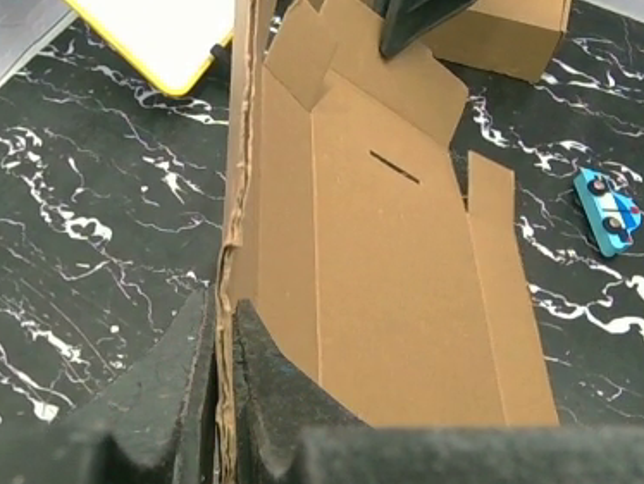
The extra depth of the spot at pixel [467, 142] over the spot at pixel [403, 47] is twelve centimetres.
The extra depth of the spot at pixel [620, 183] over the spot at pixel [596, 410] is twelve centimetres.
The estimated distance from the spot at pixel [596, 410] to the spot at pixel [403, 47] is thirty-one centimetres.
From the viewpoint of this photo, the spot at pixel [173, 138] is sixty-two centimetres away.
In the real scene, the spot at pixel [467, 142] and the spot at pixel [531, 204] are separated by eight centimetres, point to point.
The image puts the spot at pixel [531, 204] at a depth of sixty-three centimetres.
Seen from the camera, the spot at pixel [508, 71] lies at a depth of seventy-one centimetres.
